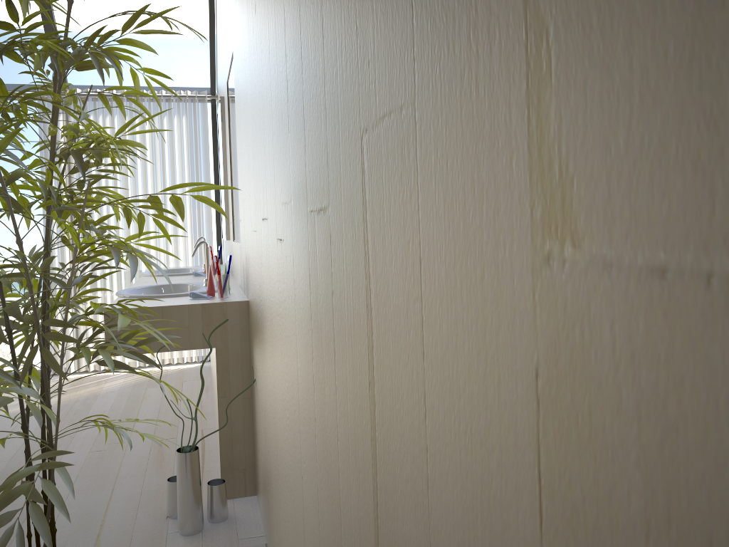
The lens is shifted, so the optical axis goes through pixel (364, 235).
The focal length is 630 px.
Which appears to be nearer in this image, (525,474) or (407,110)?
(525,474)

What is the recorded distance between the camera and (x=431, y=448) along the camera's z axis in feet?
1.69

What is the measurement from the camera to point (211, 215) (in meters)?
4.83

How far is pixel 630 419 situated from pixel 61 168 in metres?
4.91

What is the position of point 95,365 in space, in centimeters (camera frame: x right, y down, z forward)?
(-200, 96, 469)

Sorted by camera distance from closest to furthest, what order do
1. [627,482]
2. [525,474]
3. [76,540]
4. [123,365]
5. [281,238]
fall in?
1. [627,482]
2. [525,474]
3. [123,365]
4. [281,238]
5. [76,540]

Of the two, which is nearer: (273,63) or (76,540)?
(273,63)

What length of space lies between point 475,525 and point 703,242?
0.29m

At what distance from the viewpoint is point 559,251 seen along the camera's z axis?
0.32 meters

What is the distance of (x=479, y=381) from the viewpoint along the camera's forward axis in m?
0.42

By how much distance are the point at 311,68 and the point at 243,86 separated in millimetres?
1421

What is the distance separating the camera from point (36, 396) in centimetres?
127

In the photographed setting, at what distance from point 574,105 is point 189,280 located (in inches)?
133

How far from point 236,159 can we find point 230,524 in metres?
1.54

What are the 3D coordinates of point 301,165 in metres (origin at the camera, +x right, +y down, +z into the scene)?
(-0.11, -0.12, 1.09)

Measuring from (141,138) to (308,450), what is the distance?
4.09 m

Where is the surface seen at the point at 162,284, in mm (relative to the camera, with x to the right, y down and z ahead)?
(-1013, 245, 3163)

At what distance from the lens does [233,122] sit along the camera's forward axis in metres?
3.02

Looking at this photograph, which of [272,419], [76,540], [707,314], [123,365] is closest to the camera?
[707,314]

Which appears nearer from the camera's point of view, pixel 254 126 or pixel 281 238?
pixel 281 238

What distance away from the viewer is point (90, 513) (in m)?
2.38

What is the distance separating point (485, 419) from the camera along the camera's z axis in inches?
16.3

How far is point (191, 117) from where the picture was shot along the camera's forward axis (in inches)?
190
